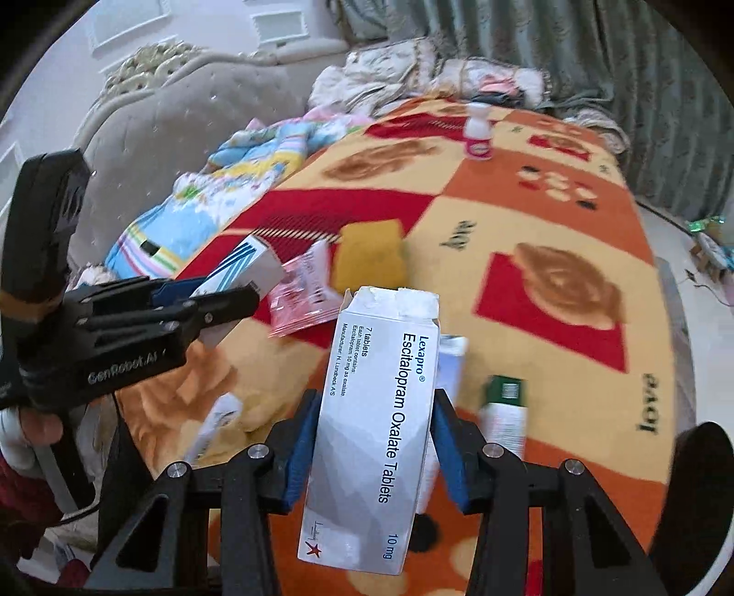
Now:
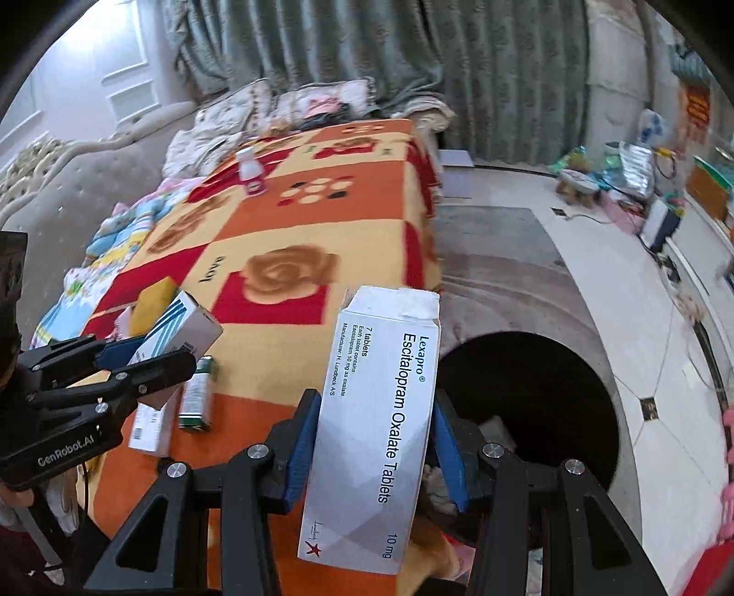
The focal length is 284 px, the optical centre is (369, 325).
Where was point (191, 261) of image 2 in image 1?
[416, 210]
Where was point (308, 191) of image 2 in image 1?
[550, 184]
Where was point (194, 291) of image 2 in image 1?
[437, 256]
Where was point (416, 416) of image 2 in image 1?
moved
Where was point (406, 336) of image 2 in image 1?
moved
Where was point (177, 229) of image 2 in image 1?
[367, 162]
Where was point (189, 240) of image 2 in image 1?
[394, 180]
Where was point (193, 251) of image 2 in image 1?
[411, 198]
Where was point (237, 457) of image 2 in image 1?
on the gripper
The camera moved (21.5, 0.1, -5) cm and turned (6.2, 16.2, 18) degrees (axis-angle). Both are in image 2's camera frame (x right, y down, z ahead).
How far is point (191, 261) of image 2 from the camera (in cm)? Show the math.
In image 1: (416, 210)
Lens distortion: too large to triangulate
Depth ≈ 40.1 cm
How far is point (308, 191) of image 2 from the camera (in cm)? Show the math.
In image 1: (550, 184)
Lens distortion: too large to triangulate
Depth ≈ 47.6 cm
